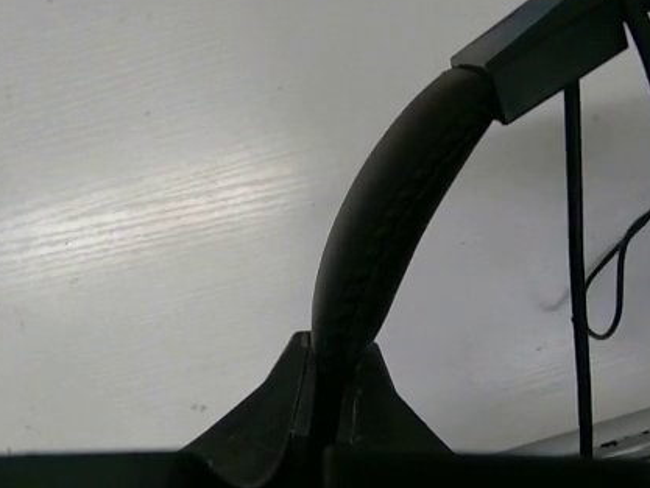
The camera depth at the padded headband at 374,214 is one hundred ten millimetres.
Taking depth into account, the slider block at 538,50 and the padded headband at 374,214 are forty-one millimetres apart.
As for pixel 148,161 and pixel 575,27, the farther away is pixel 148,161.
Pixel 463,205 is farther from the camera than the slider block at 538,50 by two hundred seventy-one millimetres.
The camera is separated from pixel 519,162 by three hundred seventy-eight millimetres.
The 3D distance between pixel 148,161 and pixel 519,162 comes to two hundred twenty-five millimetres.
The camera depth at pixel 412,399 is three hundred eighty-five millimetres.
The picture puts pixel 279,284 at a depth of three hundred seventy-seven millimetres.
